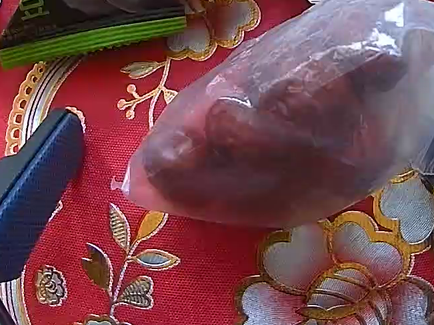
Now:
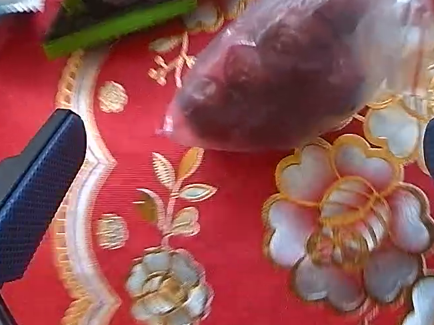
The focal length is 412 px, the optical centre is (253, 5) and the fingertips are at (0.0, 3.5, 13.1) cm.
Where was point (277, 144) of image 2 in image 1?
[264, 221]
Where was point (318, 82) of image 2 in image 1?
[330, 158]
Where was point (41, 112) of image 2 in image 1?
out of view
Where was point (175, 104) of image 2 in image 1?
[140, 155]
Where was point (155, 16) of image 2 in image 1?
[133, 34]
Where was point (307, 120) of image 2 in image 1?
[309, 199]
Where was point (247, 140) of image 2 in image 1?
[225, 212]
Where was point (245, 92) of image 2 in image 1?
[230, 157]
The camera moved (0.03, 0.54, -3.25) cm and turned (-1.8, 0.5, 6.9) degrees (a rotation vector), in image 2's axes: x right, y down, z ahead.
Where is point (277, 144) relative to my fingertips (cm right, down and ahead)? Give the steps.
In image 1: (264, 221)
Lens distortion: too large to triangulate
Estimated depth ~ 12.2 cm
Right of the camera ~ 0.7 cm
Down from the camera ~ 4.3 cm
From the fingertips = (right, down, depth) - fingertips = (0.7, 4.3, 12.2) - (0.0, 3.5, 13.1) = (0.7, 0.8, -0.9) cm
Would the fingertips close on that exact spot? yes
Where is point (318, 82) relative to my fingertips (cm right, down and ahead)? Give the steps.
In image 1: (330, 158)
Lens distortion: too large to triangulate
Estimated depth ~ 10.9 cm
Right of the camera = (x - centre x) * depth / focal length = (318 - 253) * 10.9 / 412 = 1.7 cm
Down from the camera = (y - centre y) * depth / focal length = (82 - 5) * 10.9 / 412 = 2.0 cm
From the fingertips = (right, down, depth) - fingertips = (1.7, 2.0, 10.9) - (0.0, 3.5, 13.1) = (1.7, -1.5, -2.2) cm
Would the fingertips close on that exact spot? no
